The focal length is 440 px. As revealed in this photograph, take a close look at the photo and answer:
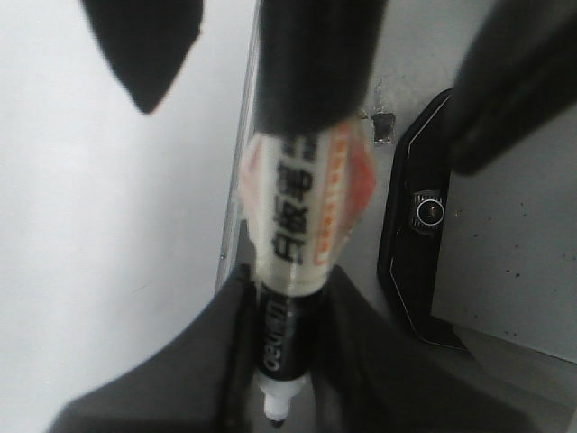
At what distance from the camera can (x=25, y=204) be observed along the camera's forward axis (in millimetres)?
254

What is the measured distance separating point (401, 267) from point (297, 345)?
0.88 metres

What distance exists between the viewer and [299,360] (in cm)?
10.9

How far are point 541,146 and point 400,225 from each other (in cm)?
39.7

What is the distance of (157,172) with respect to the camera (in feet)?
1.05

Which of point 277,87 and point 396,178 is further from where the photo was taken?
point 396,178

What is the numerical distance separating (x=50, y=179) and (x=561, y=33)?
268 mm

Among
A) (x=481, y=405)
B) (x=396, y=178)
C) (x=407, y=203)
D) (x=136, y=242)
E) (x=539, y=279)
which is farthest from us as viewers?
(x=396, y=178)

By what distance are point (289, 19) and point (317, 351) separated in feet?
0.25

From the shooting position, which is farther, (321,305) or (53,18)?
(53,18)

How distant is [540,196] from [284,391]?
1.910 ft

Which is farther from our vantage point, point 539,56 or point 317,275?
point 317,275

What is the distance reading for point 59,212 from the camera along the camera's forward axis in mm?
269

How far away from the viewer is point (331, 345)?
9.4 centimetres

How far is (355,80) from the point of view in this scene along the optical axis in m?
0.07

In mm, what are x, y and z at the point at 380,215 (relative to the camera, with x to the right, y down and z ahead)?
(222, 45, 1070)

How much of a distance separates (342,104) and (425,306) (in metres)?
0.89

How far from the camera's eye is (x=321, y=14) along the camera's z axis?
0.219 feet

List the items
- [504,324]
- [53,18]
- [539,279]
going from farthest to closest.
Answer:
[504,324] → [539,279] → [53,18]

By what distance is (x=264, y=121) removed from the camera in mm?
80

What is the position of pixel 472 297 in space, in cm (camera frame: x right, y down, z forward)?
(29.1, 15.9, 70.5)

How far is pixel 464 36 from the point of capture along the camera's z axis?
3.467 feet

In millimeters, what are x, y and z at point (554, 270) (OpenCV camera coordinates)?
(324, 90, 545)
